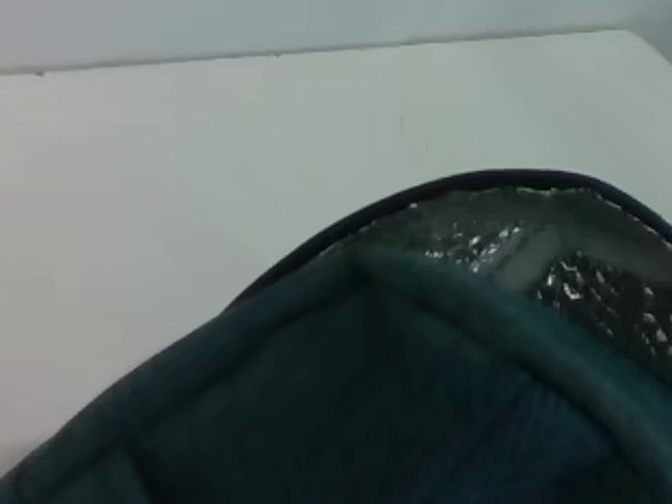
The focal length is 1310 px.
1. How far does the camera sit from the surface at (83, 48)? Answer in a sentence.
Judging by eye, the surface at (83, 48) is 50.5 cm from the camera.
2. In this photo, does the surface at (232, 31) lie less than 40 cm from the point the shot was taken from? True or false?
False.
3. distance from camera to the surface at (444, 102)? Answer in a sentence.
Looking through the camera, the surface at (444, 102) is about 66.5 cm away.
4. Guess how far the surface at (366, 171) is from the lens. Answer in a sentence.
The surface at (366, 171) sits 58.2 cm from the camera.
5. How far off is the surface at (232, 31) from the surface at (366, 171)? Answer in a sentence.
The direct distance between the surface at (366, 171) and the surface at (232, 31) works out to 8.4 cm.
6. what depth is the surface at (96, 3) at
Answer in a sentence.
From where the picture was taken, the surface at (96, 3) is about 48.5 cm away.
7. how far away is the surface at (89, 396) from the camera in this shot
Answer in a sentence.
Looking through the camera, the surface at (89, 396) is about 40.9 cm away.
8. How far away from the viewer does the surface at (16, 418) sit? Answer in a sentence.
The camera depth at the surface at (16, 418) is 38.9 cm.
